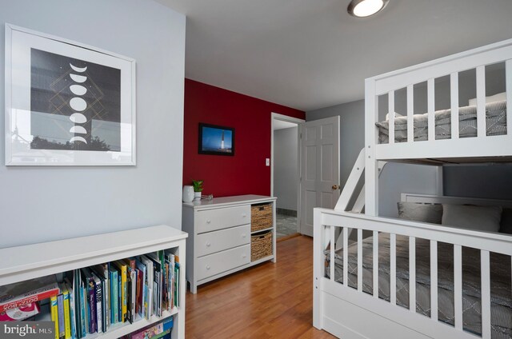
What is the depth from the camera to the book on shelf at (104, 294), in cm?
119.4
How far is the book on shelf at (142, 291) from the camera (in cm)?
130.6
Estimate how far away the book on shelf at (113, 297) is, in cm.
122.7
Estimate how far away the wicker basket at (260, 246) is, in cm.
297.5
